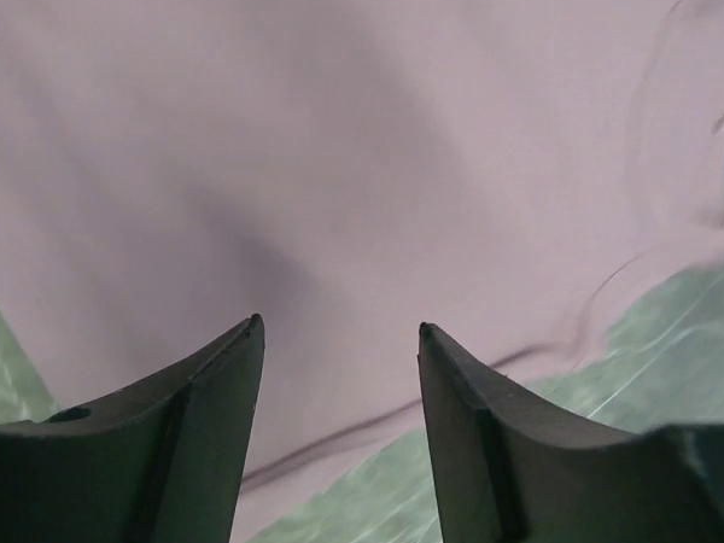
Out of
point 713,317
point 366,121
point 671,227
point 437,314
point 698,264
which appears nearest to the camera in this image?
point 366,121

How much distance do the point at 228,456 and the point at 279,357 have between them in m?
0.165

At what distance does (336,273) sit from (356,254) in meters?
0.017

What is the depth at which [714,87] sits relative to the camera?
0.386m

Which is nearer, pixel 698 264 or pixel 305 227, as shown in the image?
pixel 305 227

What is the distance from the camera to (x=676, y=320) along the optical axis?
0.492 metres

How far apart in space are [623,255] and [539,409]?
1.246 ft

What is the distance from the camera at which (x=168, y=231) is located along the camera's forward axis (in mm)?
223

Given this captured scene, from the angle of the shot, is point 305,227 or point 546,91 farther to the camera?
point 546,91

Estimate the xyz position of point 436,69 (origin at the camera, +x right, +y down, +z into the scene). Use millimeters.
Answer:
(41, -111, 260)

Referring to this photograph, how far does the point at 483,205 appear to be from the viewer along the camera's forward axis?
31.0cm

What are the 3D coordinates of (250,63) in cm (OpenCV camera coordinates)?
(-5.1, -9.5, 21.5)

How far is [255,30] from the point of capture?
21.1 cm

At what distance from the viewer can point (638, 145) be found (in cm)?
36.5

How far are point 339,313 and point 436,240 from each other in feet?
0.252

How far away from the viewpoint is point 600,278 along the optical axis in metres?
0.401

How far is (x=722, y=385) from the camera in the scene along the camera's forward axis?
24.07 inches

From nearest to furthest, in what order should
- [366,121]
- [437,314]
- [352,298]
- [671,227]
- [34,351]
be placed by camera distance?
[34,351] → [366,121] → [352,298] → [437,314] → [671,227]

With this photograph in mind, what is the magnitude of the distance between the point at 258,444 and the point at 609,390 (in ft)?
1.196

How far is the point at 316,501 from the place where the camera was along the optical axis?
33.1 cm

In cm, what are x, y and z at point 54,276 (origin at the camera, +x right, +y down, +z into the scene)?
(-13.6, 0.2, 20.6)

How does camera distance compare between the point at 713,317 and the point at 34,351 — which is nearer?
the point at 34,351

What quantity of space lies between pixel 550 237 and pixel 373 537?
0.900 ft
